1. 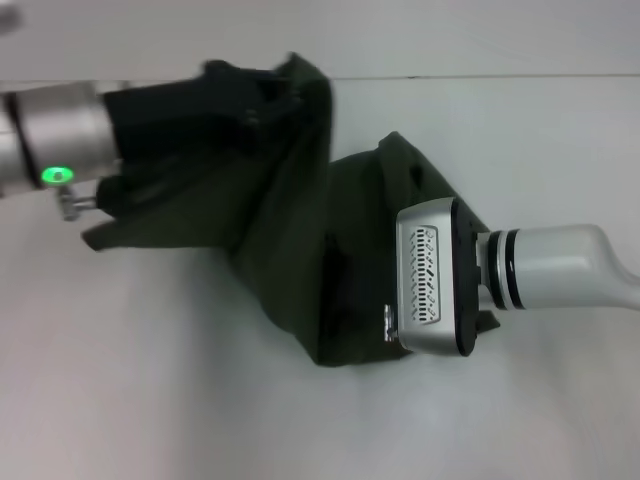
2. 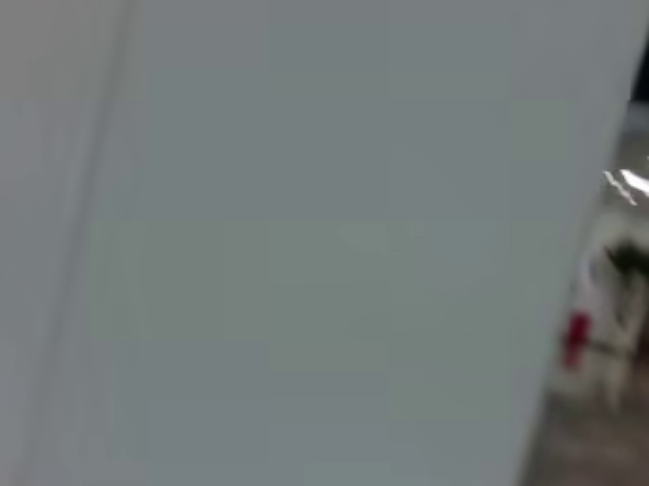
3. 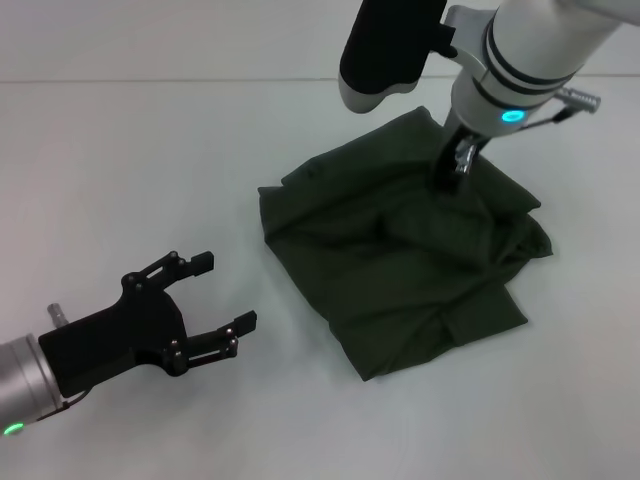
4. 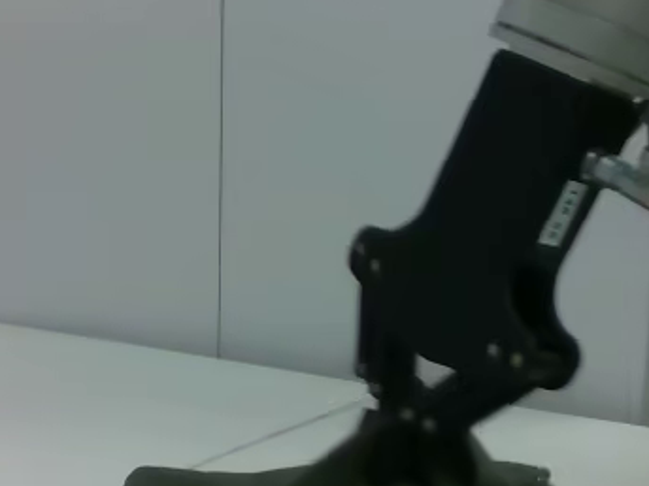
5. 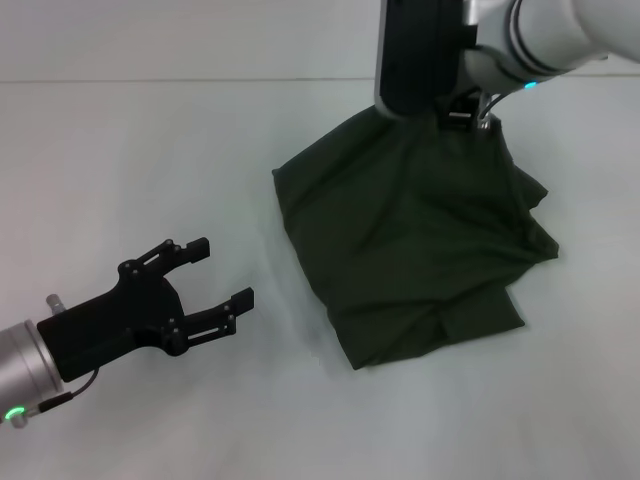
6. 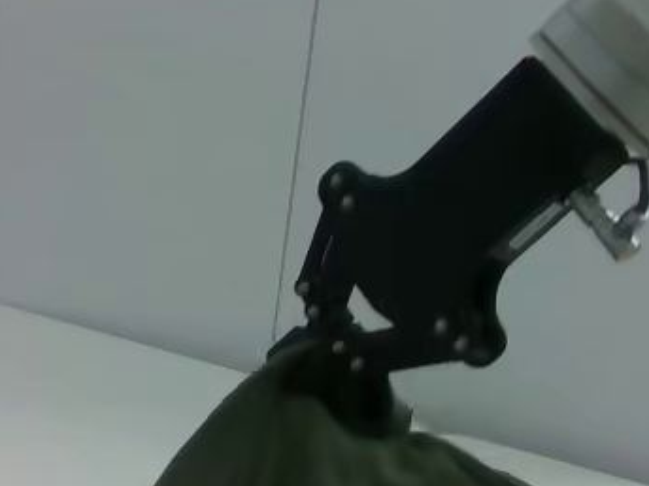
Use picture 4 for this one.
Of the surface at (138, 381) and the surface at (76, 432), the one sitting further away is the surface at (138, 381).
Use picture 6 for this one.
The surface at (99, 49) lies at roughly 45.7 inches from the camera.
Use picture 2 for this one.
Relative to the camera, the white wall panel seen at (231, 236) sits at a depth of 34.9 inches.
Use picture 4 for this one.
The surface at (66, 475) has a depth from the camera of 27.0 inches.
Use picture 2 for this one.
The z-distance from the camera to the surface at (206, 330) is 35.0 inches.
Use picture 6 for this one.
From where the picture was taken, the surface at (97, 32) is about 45.8 inches away.
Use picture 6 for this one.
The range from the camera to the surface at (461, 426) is 38.1 inches.
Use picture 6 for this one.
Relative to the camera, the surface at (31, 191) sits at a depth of 47.8 inches.
